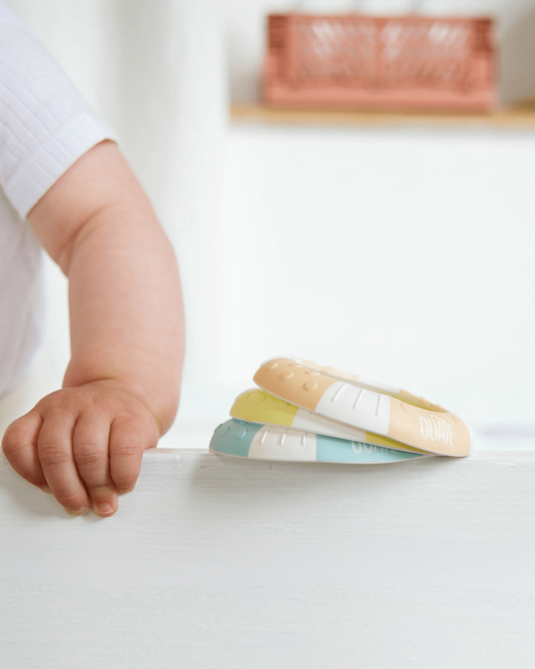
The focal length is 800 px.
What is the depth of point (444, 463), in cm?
28.6
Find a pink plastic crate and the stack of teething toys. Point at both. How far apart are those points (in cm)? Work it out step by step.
Pink plastic crate: at (380, 61), depth ≈ 99.1 cm
Stack of teething toys: at (334, 420), depth ≈ 27.8 cm
Gap across the image ≈ 38.4 cm
Depth gap = 99.1 − 27.8 = 71.3 cm
Straight-line distance = √(gap across the image² + depth gap²) = √(38.4² + 71.3²) = 81.0 cm
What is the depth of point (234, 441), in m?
0.286
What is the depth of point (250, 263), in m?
1.062
